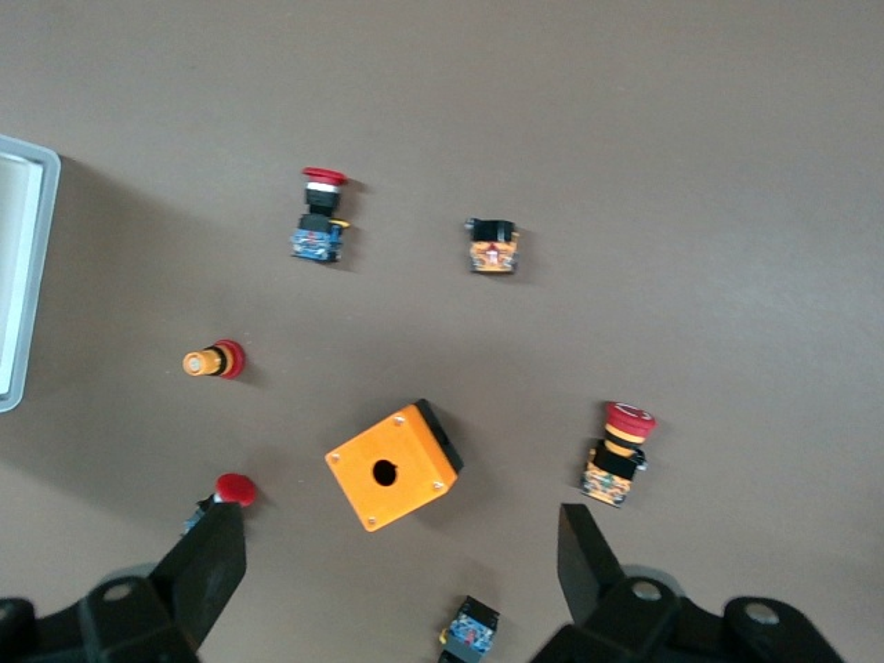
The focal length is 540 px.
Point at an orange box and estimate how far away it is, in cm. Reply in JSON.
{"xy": [401, 463], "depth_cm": 41.5}
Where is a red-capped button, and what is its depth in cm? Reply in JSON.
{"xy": [231, 486], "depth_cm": 50.5}
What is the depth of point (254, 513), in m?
0.527
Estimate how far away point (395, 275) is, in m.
0.473
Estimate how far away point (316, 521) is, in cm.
51.0
